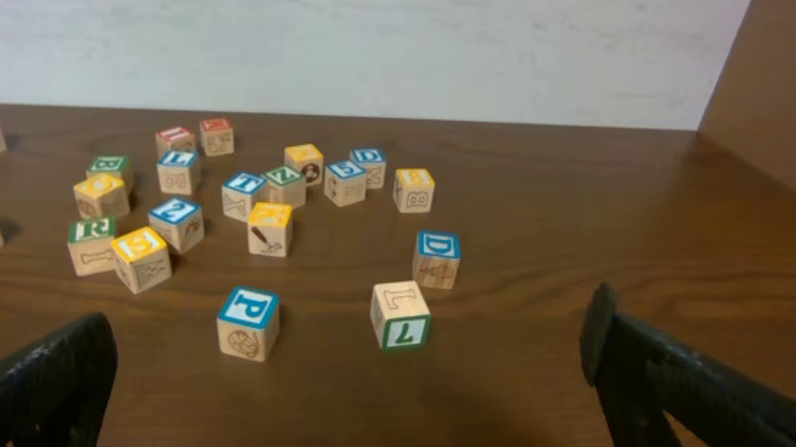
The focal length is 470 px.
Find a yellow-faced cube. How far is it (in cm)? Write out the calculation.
Pixel: (141, 247)
Opposite edges: (131, 233), (153, 285)
Span in the image = sqrt((153 - 131)^2 + (285 - 233)^2) = 56 px
Physical span: about 4.0 cm
Depth = focal length * physical span / span in the image = 470 * 4.0 / 56 = 33.6 cm
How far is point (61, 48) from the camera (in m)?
0.56
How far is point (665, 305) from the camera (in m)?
0.35
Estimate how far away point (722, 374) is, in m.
0.07
